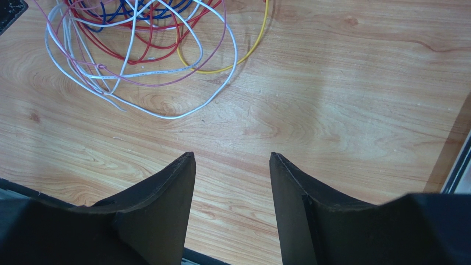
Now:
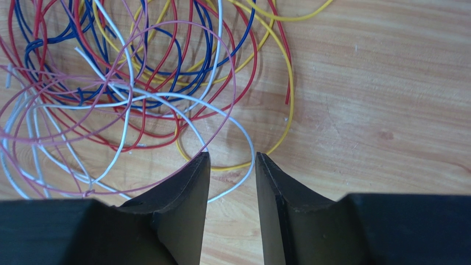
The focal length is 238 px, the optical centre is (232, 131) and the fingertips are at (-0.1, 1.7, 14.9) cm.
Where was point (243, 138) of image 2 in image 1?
[231, 41]
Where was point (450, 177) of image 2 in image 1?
[411, 56]
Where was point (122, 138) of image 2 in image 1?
[130, 46]
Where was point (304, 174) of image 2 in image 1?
[284, 68]
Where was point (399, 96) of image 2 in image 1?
out of view
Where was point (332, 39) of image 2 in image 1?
out of view
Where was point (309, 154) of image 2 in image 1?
[287, 48]
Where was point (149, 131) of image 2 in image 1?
[156, 45]
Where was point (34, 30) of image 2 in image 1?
out of view
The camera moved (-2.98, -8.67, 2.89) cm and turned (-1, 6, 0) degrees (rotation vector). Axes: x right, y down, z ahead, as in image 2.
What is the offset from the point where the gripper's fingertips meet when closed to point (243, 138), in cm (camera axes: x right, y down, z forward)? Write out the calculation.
In image 1: (231, 41)
Lens distortion: small
Corrected for the turn = (231, 41) rotated by (1, -6, 0) degrees = (206, 36)
Disparity in y = 36 - 138 = -102 px
Pixels from centre = 36 - 131 = -95 px
Depth = (focal length · move down - pixels from centre · move ahead) / disparity = (238 · (-8.67) - (-95) · 2.89) / (-102) = (-2063.46 - (-274.55)) / (-102) = -1788.91 / (-102) = 17.5 cm
Right of the camera = (x - centre x) · depth / focal length = (243 - 232) · 17.5 / 238 = 0.8 cm
Down from the camera = (y - centre y) · depth / focal length = (138 - 131) · 17.5 / 238 = 0.5 cm
Offset = (right, down, depth) - fingertips = (0.8, 0.5, 17.5) - (-0.1, 1.7, 14.9) = (0.9, -1.2, 2.6) cm
Between the fingers? no
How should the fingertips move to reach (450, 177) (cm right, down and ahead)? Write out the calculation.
In image 1: (411, 56)
Lens distortion: small
Corrected for the turn = (411, 56) rotated by (1, -6, 0) degrees = (376, 57)
Disparity in y = 57 - 177 = -120 px
Pixels from centre = 57 - 131 = -74 px
Depth = (focal length · move down - pixels from centre · move ahead) / disparity = (238 · (-8.67) - (-74) · 2.89) / (-120) = (-2063.46 - (-213.86)) / (-120) = -1849.6 / (-120) = 15.4 cm
Right of the camera ≈ 14.3 cm
Down from the camera ≈ 3.0 cm
Offset = (right, down, depth) - fingertips = (14.3, 3.0, 15.4) - (-0.1, 1.7, 14.9) = (14.4, 1.3, 0.5) cm
Between the fingers? no
